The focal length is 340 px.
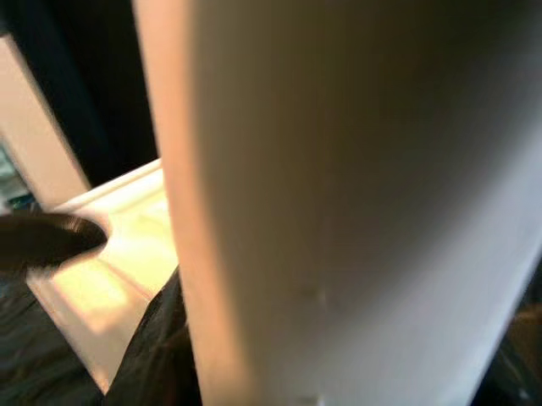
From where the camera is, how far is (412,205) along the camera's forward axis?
4.9 centimetres

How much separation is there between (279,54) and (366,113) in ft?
0.045

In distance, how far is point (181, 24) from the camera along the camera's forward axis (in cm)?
4.4

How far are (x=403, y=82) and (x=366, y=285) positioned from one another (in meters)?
0.030

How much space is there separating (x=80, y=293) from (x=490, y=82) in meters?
0.284

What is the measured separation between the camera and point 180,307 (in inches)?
2.64

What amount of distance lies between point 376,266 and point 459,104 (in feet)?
0.084

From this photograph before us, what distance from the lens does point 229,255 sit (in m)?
0.055

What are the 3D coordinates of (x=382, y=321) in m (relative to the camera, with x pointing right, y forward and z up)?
(0.018, 0.055, -0.020)

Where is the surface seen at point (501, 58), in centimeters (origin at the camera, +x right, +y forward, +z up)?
(2.9, 4.2, 1.8)

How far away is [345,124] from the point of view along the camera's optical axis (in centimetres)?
4.5

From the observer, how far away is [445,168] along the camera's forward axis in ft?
0.154

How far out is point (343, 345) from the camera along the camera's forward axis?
56 mm

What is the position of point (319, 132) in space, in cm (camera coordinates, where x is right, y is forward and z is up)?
(0.7, 4.6, 0.9)

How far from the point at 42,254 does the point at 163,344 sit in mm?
112

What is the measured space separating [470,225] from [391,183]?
1.5 cm

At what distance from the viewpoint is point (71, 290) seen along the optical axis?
25.7cm

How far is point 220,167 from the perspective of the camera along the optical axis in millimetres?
51
